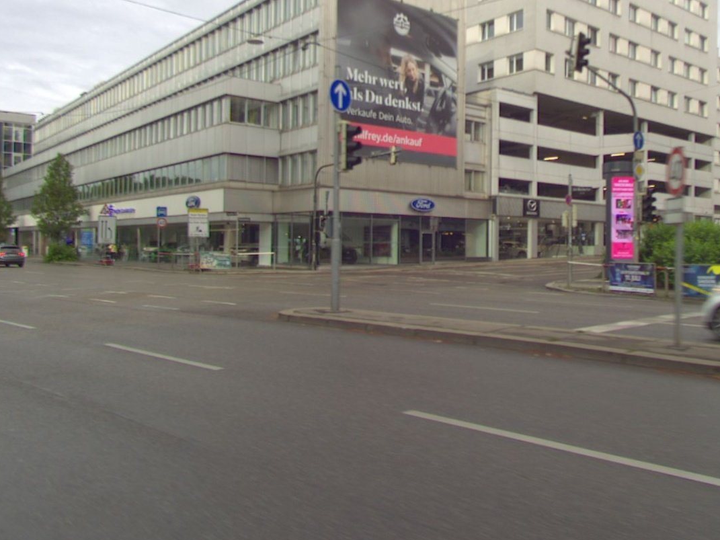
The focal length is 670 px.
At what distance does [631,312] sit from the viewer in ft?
45.5

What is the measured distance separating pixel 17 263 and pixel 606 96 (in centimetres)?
4648

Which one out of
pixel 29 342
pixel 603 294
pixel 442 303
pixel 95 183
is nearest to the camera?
pixel 29 342

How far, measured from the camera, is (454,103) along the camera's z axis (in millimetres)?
45212

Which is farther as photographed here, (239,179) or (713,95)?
(713,95)

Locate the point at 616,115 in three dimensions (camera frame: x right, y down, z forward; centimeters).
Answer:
(2267, -1329, 5705)

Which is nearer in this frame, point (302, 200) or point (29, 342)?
point (29, 342)

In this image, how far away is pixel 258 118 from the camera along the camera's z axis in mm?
47859

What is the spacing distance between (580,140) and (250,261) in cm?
2823

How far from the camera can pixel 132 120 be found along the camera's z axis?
182 feet

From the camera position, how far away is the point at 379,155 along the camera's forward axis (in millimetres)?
34956

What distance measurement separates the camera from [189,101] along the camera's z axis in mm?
46119

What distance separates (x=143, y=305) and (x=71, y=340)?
609 cm

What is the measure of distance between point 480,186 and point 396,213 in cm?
868

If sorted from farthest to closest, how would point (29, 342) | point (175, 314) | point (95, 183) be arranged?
point (95, 183) → point (175, 314) → point (29, 342)

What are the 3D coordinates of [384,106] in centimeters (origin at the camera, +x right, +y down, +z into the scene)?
(153, -1004, 4183)

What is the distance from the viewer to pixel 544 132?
167ft

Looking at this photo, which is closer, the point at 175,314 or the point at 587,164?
the point at 175,314

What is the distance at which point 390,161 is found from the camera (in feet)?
112

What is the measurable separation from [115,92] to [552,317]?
68.6m

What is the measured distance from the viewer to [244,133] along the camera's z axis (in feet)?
139

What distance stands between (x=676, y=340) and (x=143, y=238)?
61163 mm

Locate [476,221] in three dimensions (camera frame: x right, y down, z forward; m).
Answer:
(8.59, -3.44, 48.61)
